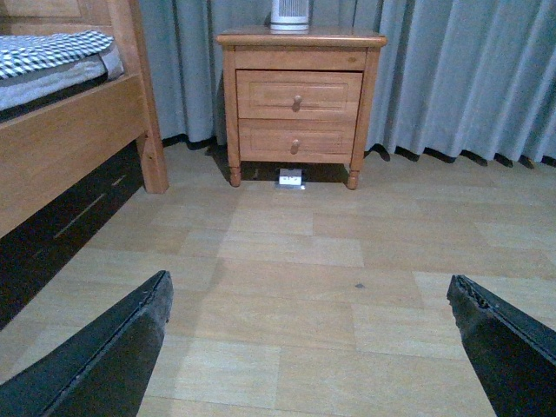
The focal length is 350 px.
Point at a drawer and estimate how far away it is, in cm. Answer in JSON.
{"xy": [269, 95], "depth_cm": 107.3}
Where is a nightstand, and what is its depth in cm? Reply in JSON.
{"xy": [298, 89], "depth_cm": 105.8}
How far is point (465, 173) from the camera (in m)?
1.371
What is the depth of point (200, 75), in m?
1.310
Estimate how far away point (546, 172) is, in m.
1.385
